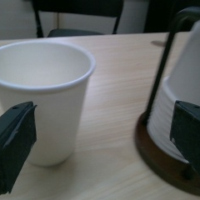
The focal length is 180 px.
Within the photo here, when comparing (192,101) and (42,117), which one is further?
(192,101)

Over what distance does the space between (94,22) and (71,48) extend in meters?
1.510

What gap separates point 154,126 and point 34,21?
1.376 m

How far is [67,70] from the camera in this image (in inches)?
6.33

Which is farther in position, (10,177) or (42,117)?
(42,117)

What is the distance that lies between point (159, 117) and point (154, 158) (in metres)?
0.038

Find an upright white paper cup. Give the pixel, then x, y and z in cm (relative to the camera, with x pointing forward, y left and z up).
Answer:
(40, 96), at (10.1, 3.4, 0.2)

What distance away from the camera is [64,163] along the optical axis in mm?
162

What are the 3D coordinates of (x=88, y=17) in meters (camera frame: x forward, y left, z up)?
(1.488, 0.096, 0.682)

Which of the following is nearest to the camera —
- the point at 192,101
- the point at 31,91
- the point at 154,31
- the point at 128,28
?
the point at 31,91

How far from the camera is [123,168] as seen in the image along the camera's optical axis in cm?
16.7

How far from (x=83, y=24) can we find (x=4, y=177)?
158.7 centimetres

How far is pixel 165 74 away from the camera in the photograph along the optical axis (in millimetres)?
330

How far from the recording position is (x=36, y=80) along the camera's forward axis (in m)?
0.165

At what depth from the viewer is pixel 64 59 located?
158 mm

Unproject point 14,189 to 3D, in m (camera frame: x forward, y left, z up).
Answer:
(0.136, 0.067, -0.071)

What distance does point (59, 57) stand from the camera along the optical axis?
159mm

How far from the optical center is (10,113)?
0.076 meters
